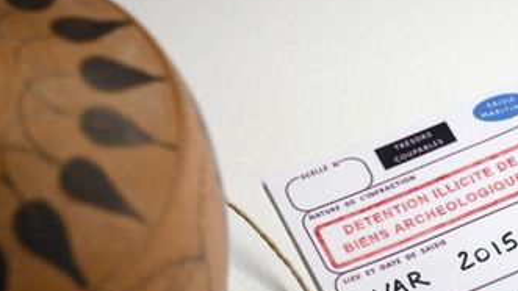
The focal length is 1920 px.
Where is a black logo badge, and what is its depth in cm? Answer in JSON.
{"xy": [415, 146], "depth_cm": 61.7}
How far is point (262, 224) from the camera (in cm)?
61.1
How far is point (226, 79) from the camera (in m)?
0.640
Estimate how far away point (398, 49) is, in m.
0.640
